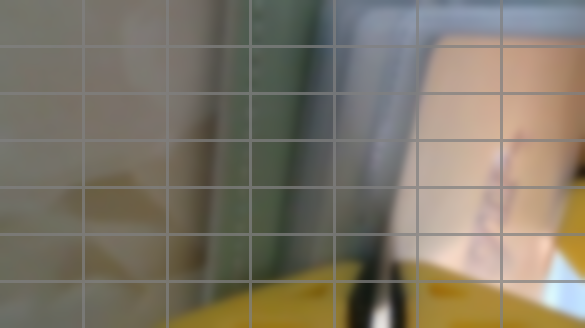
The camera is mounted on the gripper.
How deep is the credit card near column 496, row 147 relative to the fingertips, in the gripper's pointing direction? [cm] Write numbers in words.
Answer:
Two centimetres.
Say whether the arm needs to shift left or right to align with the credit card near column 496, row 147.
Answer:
Right.
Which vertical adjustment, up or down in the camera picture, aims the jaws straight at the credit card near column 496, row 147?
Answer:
Up.
